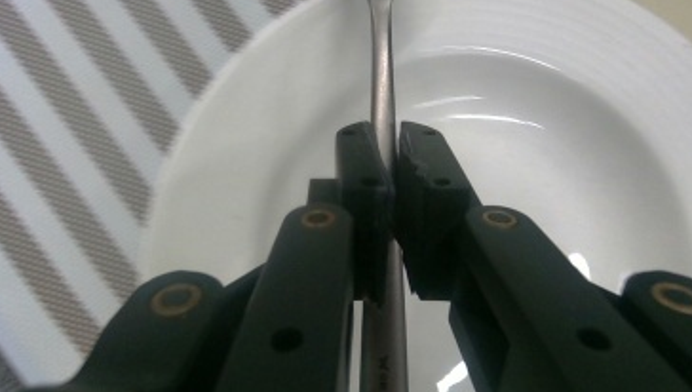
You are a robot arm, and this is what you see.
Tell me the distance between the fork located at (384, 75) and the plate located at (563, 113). About 83mm.
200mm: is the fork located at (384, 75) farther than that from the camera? No.
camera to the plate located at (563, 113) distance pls About 150mm.
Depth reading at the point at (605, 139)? About 148mm.
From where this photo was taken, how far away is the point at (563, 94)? About 146mm.
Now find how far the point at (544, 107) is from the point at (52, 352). About 199mm.
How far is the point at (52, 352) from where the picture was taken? About 148mm.
